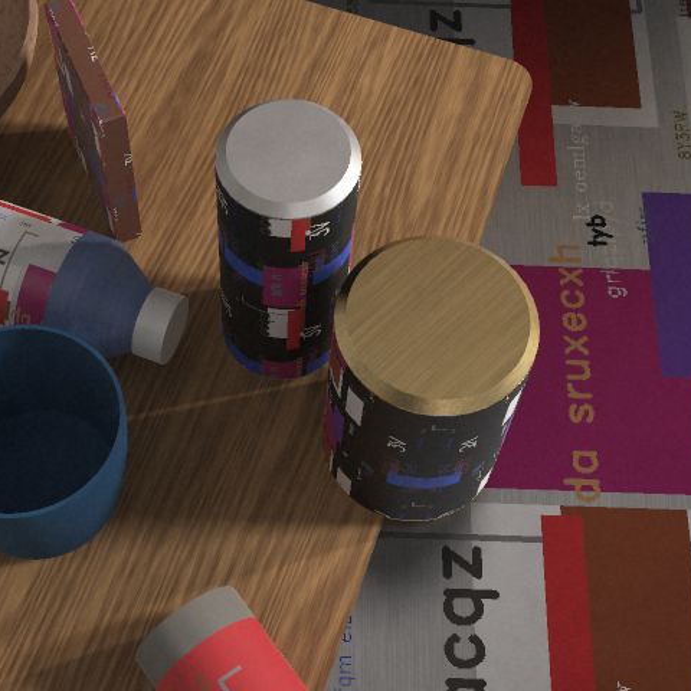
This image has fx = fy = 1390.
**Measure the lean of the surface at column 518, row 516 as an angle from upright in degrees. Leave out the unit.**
90

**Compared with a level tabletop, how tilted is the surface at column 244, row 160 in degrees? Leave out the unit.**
0

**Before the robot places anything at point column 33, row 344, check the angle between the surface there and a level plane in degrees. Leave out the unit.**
88

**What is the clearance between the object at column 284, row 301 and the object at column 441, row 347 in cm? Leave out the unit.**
1.3

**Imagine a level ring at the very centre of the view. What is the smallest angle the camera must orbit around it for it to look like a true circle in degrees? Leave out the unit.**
28

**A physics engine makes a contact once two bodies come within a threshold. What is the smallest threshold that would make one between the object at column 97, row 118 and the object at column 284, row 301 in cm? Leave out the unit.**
5.4

